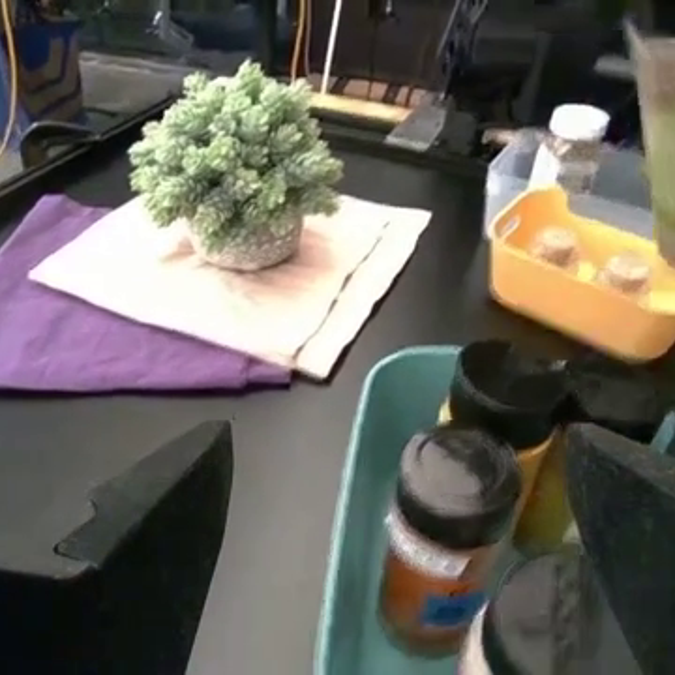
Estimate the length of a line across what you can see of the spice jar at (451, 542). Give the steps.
Physical size ~ 4.1 cm
Opposite edges: (386, 526), (495, 553)
Size in pixels = sqrt((495 - 386)**2 + (553 - 526)**2) = 112 px
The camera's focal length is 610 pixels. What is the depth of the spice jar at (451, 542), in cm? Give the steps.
Depth = focal length * physical size / size in pixels = 610 * 4.1 / 112 = 22.3 cm
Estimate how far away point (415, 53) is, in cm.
109.5
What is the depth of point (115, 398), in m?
0.382
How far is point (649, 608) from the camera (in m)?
0.077
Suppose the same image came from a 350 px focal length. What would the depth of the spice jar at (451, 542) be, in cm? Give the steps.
Depth = focal length * physical size / size in pixels = 350 * 4.1 / 112 = 12.8 cm
